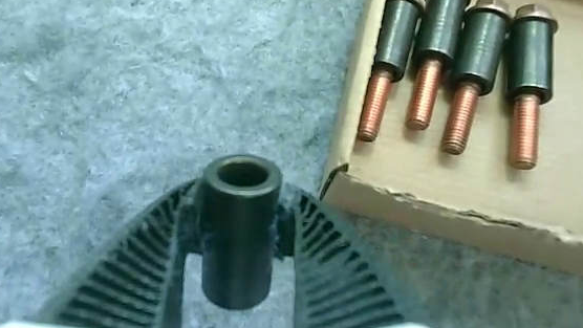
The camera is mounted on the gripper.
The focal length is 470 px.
Longest visible extent of the black sleeve? Give it in centimeters. 4.0 cm
Tell me how wide the black sleeve is. Give it in centimeters. 1.9 cm
How far away does the box sit from the point where this was shot? Give it in centimeters. 14.4 cm
